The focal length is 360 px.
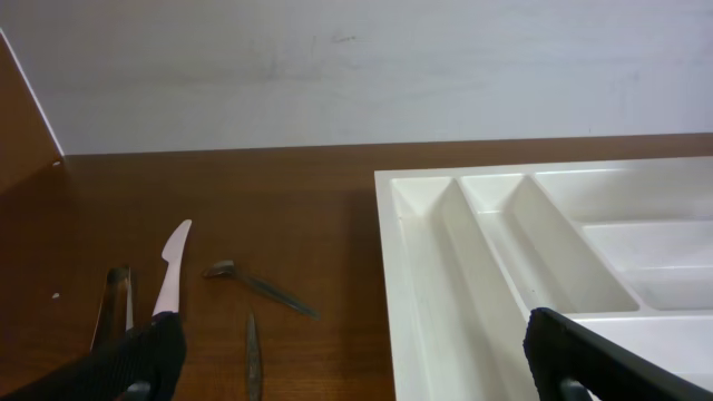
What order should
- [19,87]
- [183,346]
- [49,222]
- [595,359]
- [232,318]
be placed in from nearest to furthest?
[595,359] → [183,346] → [232,318] → [49,222] → [19,87]

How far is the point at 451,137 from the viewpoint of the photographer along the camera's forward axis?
23.52 inches

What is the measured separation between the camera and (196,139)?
0.605 m

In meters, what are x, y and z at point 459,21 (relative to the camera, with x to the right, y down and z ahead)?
(0.143, -0.254, 0.508)

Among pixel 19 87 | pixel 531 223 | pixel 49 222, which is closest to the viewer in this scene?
pixel 531 223

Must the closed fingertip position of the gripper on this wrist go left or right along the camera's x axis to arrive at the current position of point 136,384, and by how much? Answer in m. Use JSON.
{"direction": "left", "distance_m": 0.047}

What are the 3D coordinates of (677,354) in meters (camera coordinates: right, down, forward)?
(0.222, 0.106, 0.248)

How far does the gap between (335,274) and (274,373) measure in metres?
0.110

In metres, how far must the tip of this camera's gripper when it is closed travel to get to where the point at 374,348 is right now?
0.204

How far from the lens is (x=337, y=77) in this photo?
550mm

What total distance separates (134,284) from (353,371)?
9.38 inches

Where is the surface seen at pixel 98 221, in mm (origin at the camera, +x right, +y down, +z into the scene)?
(-327, 25, 451)

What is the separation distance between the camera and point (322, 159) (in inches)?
22.32

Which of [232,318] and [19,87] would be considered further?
[19,87]

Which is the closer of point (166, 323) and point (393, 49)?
point (166, 323)

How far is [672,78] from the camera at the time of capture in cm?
54.1

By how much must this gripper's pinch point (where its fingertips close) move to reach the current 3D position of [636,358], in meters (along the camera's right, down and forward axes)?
(0.053, -0.005, -0.029)

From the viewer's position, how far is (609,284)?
0.270m

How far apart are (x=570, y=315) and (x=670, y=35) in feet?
1.679

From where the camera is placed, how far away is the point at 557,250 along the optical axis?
13.30 inches

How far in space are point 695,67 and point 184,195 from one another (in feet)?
2.512

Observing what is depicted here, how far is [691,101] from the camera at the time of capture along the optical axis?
560 millimetres

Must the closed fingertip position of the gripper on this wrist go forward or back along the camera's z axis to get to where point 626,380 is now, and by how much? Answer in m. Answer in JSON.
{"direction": "back", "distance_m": 0.034}

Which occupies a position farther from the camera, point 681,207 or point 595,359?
point 681,207

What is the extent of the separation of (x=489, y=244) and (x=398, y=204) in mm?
125

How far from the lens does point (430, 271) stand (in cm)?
35.3

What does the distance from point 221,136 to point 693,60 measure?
732 mm
